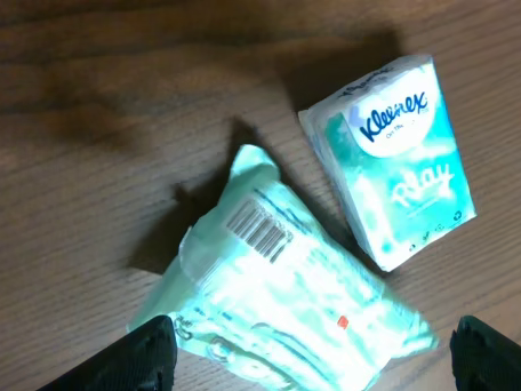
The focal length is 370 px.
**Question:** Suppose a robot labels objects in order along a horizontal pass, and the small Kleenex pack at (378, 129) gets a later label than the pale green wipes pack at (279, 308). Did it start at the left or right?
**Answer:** Left.

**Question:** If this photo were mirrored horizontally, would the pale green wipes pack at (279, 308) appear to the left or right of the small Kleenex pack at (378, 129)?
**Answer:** Right.

